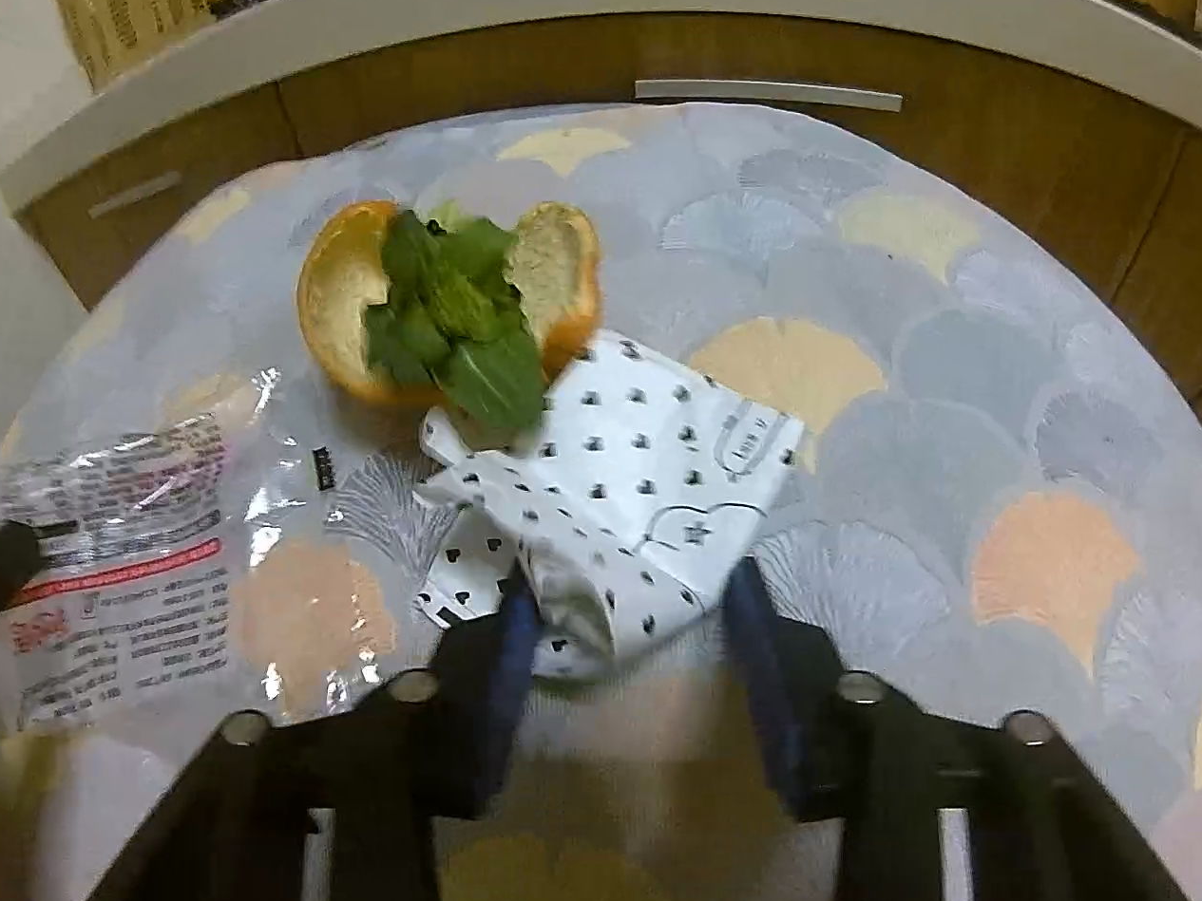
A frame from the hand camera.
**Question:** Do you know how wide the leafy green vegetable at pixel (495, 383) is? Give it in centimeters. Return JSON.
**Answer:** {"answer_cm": 2.2}

